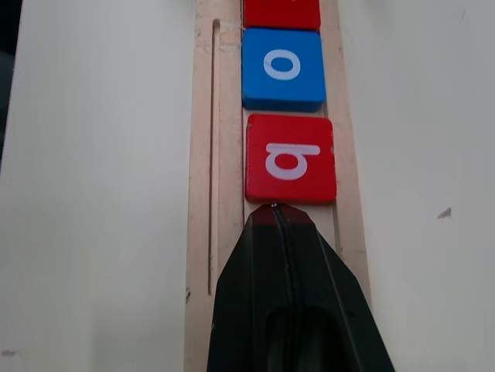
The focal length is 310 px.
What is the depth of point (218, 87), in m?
0.108
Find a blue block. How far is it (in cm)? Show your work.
Location: (282, 60)
Edges: (242, 70), (323, 70)
Size in the image = 323 - 242 = 81 px
Physical size: about 2.9 cm
Distance = focal length * physical size / size in the image = 310 * 2.9 / 81 = 11.1 cm
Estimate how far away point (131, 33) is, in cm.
11.6
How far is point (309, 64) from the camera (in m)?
0.107
